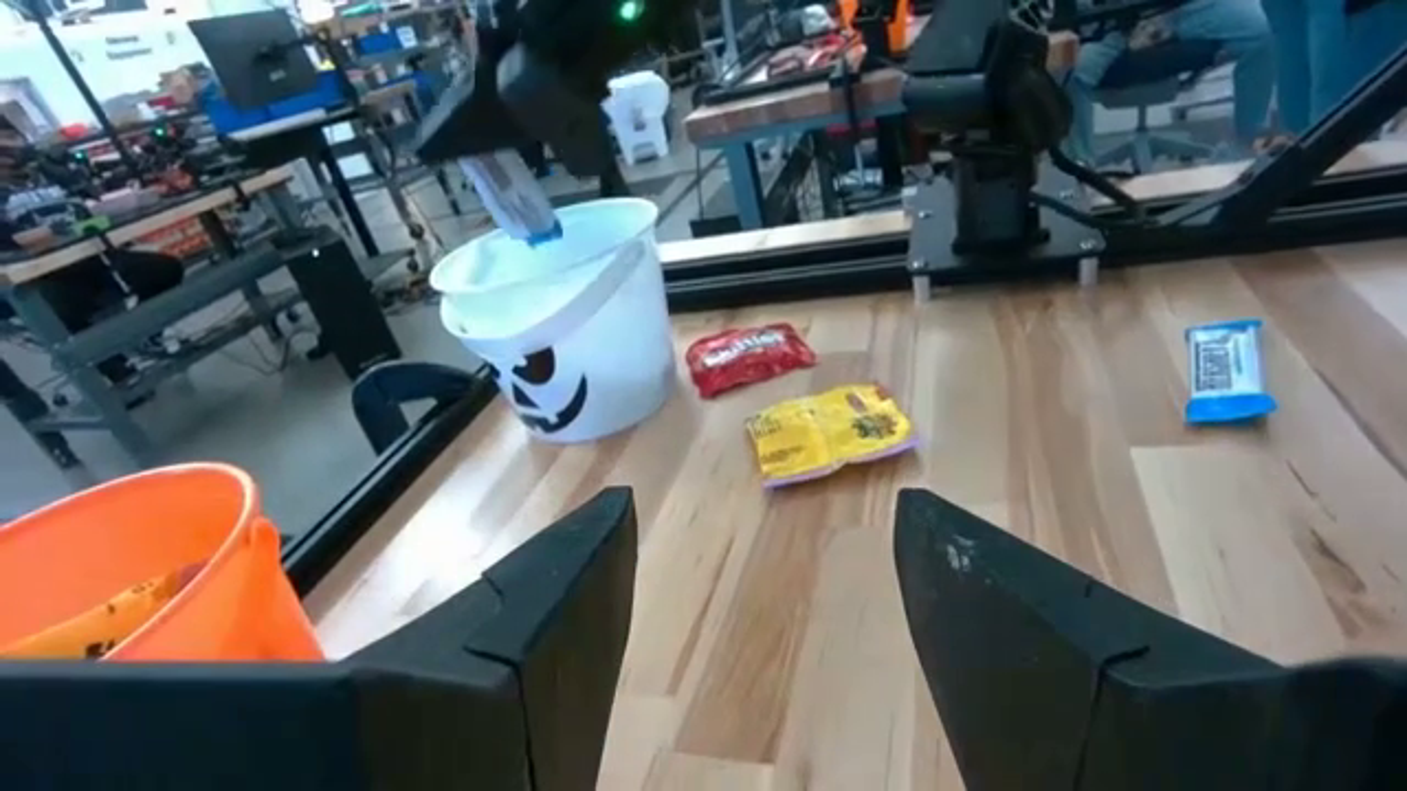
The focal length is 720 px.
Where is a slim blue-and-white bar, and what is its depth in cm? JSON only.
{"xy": [522, 203], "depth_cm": 42.7}
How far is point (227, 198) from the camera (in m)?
3.16
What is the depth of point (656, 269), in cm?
43.5
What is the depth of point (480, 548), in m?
0.38
